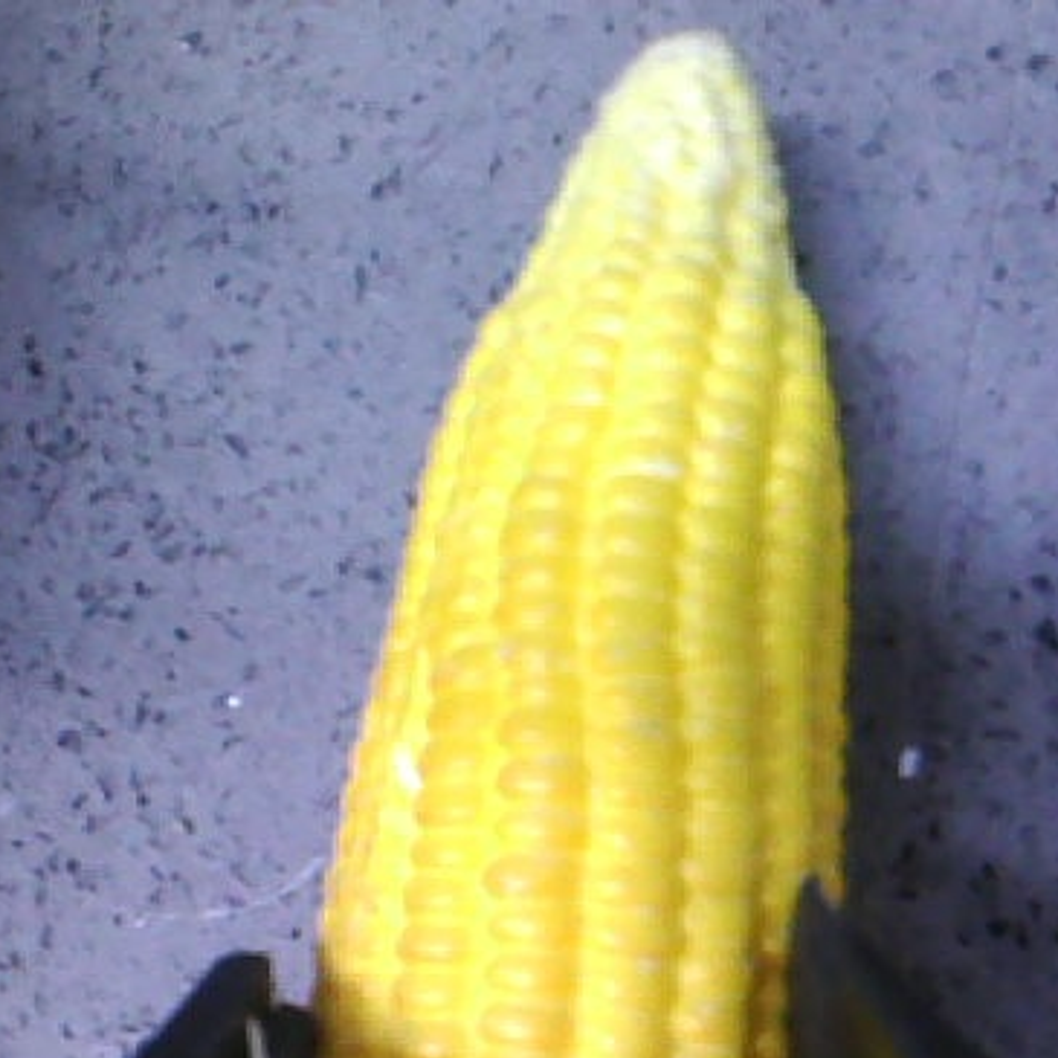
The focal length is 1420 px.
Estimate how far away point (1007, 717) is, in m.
0.16
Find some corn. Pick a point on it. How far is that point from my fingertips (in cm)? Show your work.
Where the fingertips would meet: pixel (549, 1054), depth ≈ 11.7 cm
Corn: pixel (595, 789), depth ≈ 10.5 cm
Ahead = object depth - fingertip depth = 10.5 - 11.7 = -1.2 cm
Right of the fingertips ≈ 0.3 cm
Down from the fingertips ≈ -2.3 cm
Straight-line distance = √(ahead² + right² + down²) = √((-1.2)² + 0.3² + (-2.3)²) = 2.6 cm
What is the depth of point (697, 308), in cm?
12.5
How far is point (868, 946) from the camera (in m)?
0.10
